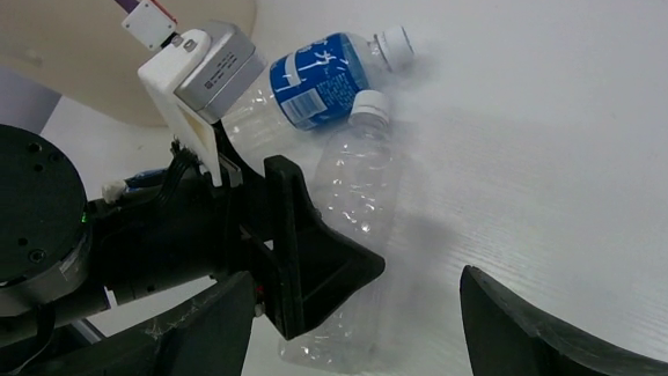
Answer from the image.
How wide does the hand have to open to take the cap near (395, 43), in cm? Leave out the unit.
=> 2.3
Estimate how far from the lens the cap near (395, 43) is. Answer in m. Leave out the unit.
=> 0.363
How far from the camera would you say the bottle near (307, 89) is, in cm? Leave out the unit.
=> 36.9
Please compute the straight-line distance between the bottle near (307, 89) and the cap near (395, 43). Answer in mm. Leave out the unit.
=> 79
